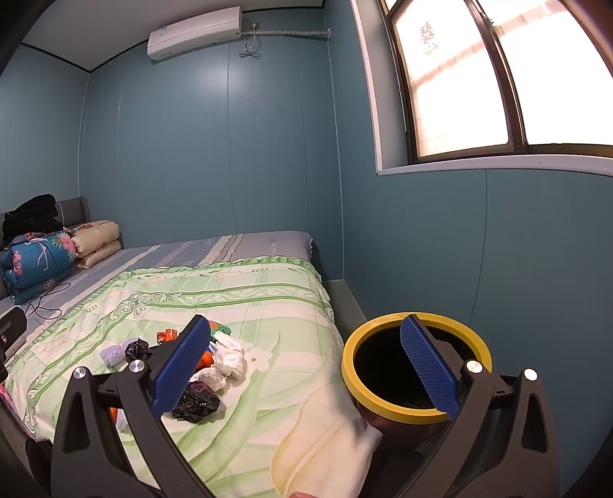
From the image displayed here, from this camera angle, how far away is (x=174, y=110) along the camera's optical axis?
5.080ft

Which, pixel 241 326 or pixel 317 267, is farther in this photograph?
pixel 317 267

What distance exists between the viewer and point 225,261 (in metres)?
1.154

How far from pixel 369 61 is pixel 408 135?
0.433 meters

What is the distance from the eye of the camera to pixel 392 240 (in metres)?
0.900

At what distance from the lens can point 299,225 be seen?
6.149 ft

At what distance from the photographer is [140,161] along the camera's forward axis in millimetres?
1633

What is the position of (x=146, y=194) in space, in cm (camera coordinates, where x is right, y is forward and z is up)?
(-141.7, 171.4, 48.2)

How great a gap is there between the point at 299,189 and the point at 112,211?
1839 mm

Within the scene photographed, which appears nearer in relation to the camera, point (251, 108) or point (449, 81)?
point (449, 81)

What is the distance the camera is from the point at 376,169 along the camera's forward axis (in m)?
1.003

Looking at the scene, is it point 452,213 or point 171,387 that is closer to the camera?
point 171,387

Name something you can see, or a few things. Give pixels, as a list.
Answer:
- yellow-rimmed trash bin [385, 367]
- window [479, 77]

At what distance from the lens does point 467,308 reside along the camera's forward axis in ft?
1.473

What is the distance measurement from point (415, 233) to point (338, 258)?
4.155 ft

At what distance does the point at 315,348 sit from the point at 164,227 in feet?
6.197

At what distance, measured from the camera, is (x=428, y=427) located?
8.60 inches

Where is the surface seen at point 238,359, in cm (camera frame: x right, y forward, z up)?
(-12.4, 38.9, -20.3)
